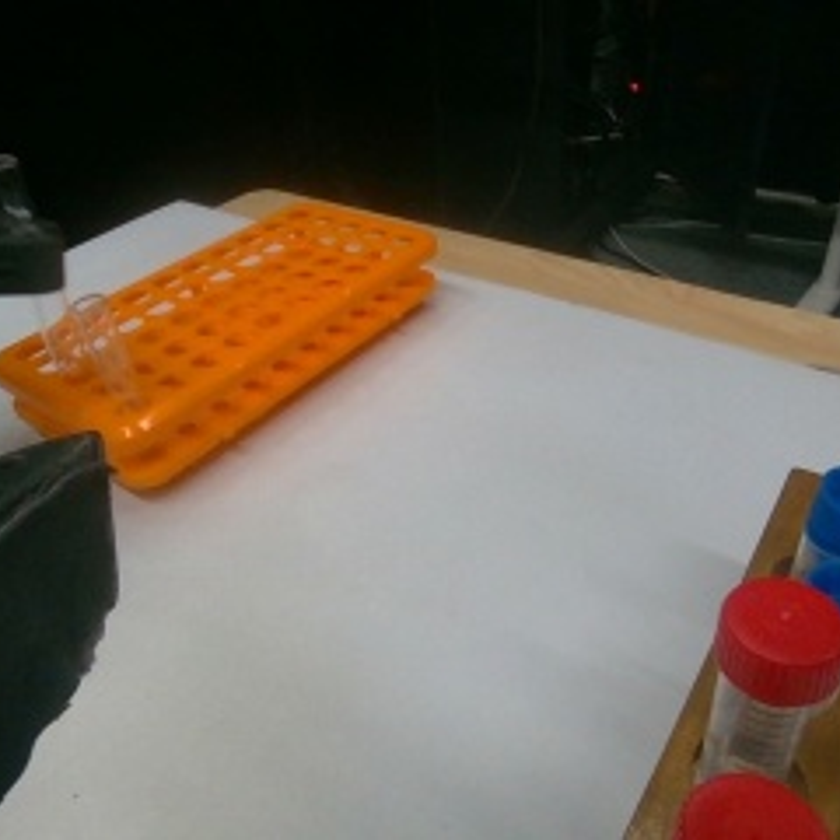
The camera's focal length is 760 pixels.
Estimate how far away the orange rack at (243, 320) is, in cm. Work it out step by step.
Actual size ≈ 24.3 cm
Edge pixels: (47, 434), (432, 242)
Size in the image = sqrt((432 - 47)^2 + (434 - 242)^2) = 430 px
Depth = focal length * actual size / size in the image = 760 * 24.3 / 430 = 42.9 cm
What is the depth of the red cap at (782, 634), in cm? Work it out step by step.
Actual size ≈ 2.1 cm
Edge pixels: (782, 579), (782, 705)
Size in the image = 705 - 579 = 126 px
Depth = focal length * actual size / size in the image = 760 * 2.1 / 126 = 12.7 cm
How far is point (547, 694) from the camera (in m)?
0.268
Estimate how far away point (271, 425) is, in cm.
40.9
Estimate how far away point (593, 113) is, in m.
1.806
